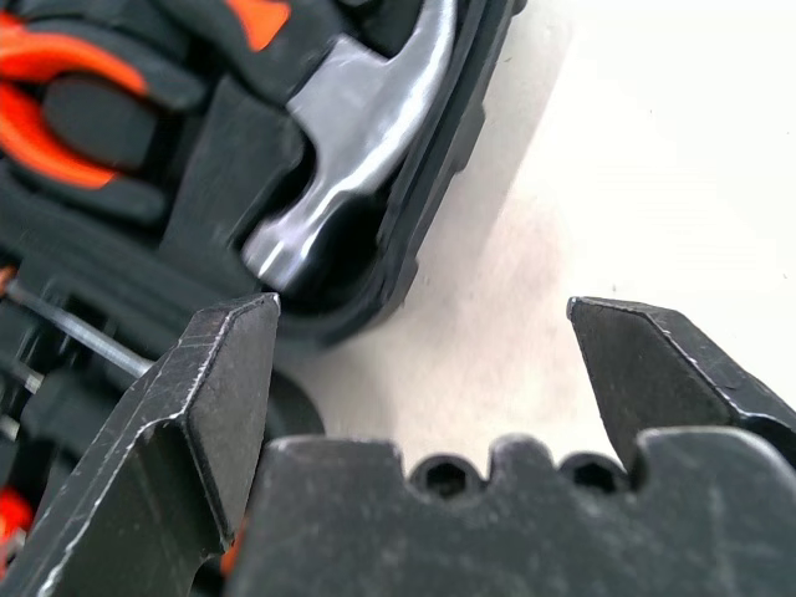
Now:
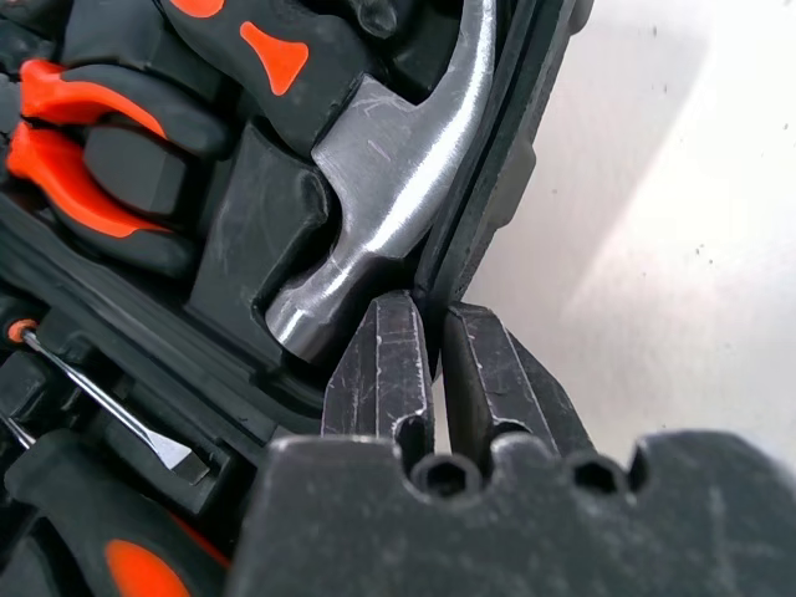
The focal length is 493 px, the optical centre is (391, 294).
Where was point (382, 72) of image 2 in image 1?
moved
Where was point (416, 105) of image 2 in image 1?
moved
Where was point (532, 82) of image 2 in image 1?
moved
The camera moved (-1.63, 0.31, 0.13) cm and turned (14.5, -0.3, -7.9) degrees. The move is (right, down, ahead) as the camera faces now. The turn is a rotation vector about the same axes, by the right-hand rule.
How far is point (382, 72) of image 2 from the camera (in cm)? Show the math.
Match in image 1: it moved, so can't triangulate
Depth ~ 9.5 cm
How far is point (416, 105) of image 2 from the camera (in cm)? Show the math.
Match in image 1: it moved, so can't triangulate
Depth ~ 9.0 cm
